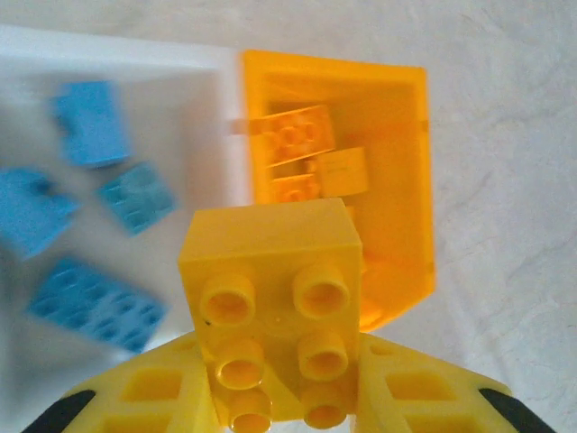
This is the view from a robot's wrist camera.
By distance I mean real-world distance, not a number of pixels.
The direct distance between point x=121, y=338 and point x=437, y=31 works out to 353 mm.
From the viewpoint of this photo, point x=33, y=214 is 137 mm away.
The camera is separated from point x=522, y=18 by 377 mm.
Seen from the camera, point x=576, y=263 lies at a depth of 469 mm.
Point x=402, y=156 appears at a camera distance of 229 mm.
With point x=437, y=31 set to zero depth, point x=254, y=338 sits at -249 mm.
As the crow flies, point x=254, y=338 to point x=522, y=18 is 468 mm.
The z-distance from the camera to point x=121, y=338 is 193 mm.
